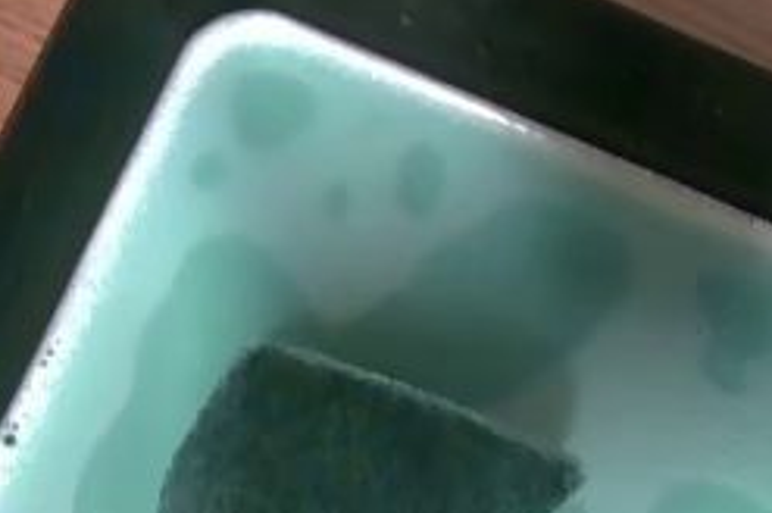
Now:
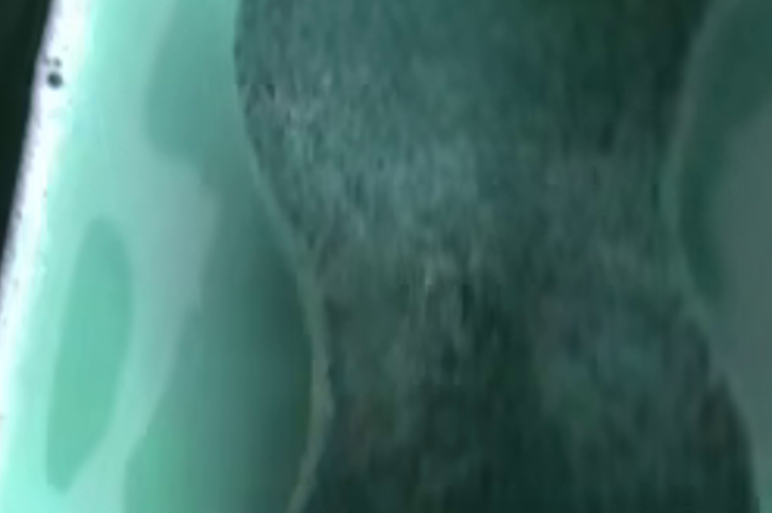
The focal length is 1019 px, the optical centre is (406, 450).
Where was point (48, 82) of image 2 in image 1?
[4, 441]
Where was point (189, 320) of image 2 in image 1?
out of view
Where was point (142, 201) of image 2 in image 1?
out of view
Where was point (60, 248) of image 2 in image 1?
out of view
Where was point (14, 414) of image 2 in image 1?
out of view
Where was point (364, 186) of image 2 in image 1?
out of view
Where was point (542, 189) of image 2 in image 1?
out of view
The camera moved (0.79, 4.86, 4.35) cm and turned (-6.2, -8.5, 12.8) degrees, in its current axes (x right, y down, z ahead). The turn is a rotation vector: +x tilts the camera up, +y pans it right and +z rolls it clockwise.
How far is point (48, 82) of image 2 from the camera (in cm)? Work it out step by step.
Match in image 1: (4, 441)
Lens distortion: small
With the camera's turn undone = (4, 441) rotated by (6.2, 8.5, -12.8) degrees = (164, 403)
Parallax in y = 403 - 82 = 321 px
Pixels from centre = 403 - 450 = -47 px
Depth = (focal length · move down - pixels from centre · move ahead) / parallax = (1019 · 4.86 - (-47) · 4.35) / 321 = (4952.34 - (-204.45)) / 321 = 5156.79 / 321 = 16.1 cm
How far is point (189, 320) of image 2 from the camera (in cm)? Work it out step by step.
Match in image 1: out of view, so can't triangulate
Estimated depth ≈ 15.9 cm
